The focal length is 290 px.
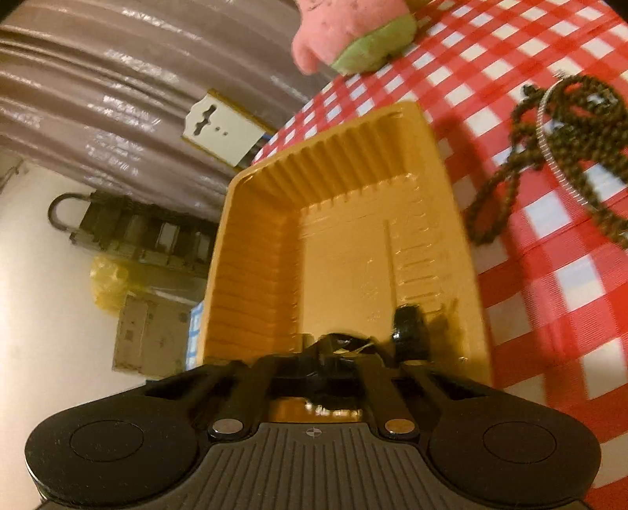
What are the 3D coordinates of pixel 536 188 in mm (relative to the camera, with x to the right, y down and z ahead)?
(158, -59, 158)

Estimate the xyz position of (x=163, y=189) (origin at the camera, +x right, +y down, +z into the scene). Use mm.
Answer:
(-1065, -584, 1829)

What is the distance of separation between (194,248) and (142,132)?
100.6 cm

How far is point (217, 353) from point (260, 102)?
4.774 ft

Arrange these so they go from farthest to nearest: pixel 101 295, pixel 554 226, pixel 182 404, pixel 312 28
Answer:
pixel 101 295, pixel 312 28, pixel 554 226, pixel 182 404

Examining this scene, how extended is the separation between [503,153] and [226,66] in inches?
55.63

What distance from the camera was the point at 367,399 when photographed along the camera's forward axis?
69 mm

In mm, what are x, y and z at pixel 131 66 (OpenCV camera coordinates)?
(-918, -1034, 988)

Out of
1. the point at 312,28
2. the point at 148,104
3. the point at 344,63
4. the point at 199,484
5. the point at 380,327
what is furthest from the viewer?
the point at 148,104

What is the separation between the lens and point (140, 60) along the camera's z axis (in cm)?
97.6

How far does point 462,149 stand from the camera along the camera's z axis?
220 millimetres

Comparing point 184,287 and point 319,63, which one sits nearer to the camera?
point 319,63

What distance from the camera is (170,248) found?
79.40 inches

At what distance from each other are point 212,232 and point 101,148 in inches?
44.30

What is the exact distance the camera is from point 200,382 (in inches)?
2.97

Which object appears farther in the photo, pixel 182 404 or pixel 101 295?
pixel 101 295

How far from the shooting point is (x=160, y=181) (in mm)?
1762

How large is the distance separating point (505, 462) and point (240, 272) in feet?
0.87

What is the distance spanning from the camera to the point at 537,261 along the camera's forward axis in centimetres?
14.9

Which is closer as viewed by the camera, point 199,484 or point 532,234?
point 199,484

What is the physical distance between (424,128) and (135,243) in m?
2.15

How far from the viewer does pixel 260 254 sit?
0.30 metres

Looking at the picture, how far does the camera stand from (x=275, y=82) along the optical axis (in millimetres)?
1225
